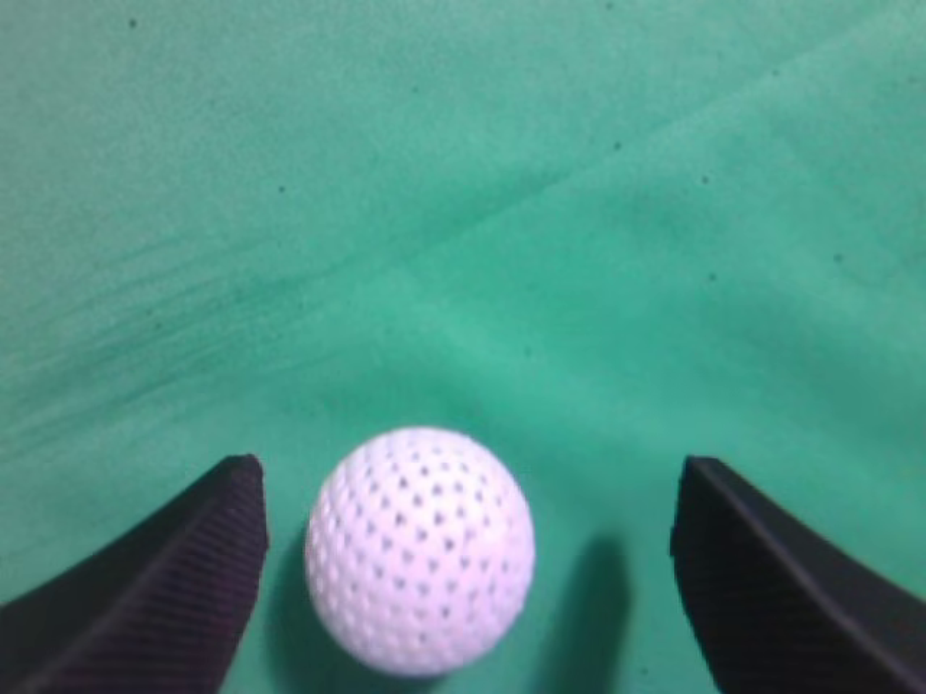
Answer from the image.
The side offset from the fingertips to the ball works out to 9 mm left.
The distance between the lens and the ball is 110 mm.
